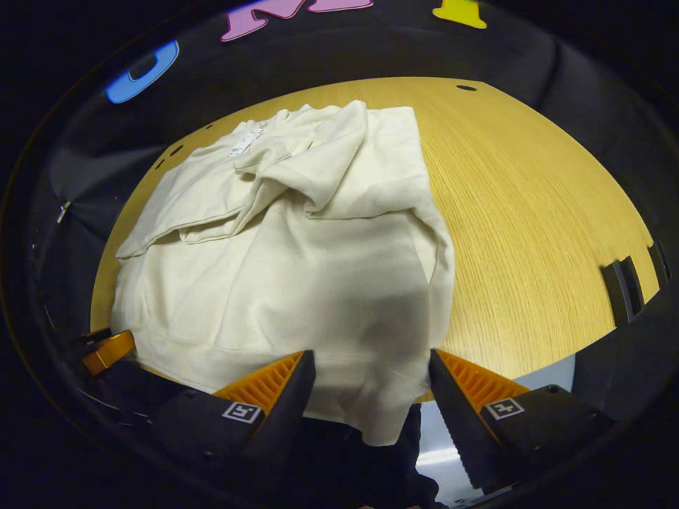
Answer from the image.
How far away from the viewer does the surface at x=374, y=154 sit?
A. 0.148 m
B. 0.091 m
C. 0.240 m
C
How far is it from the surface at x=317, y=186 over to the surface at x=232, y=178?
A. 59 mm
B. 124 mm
B
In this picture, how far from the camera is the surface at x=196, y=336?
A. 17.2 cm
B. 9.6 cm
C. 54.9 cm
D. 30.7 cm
A
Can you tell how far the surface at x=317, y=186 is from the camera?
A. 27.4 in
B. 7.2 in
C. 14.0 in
B
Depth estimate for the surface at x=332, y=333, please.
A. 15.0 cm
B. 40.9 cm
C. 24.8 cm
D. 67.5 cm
A
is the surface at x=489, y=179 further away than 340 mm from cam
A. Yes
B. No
B
